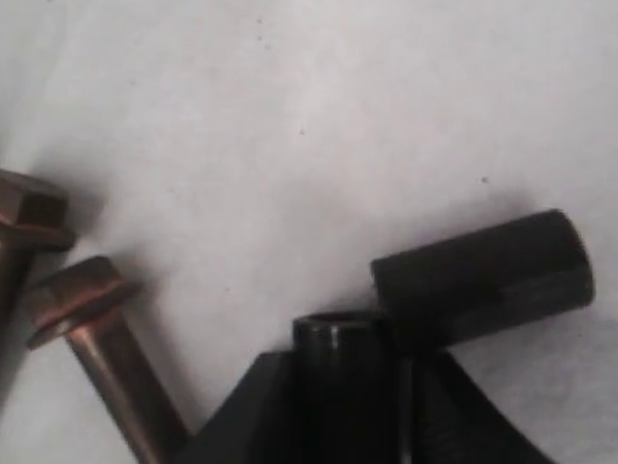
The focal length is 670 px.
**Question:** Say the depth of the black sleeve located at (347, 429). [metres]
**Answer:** Its depth is about 0.106 m.

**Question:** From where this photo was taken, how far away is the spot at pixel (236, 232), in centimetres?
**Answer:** Close to 13.3 cm.

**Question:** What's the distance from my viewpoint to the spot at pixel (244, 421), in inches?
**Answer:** Somewhere near 3.6 in.

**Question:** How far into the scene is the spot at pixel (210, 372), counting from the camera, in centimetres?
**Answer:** 13.3 cm.

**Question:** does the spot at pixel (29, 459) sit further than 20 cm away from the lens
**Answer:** no

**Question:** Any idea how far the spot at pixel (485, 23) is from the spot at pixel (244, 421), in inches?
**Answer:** About 3.4 in.

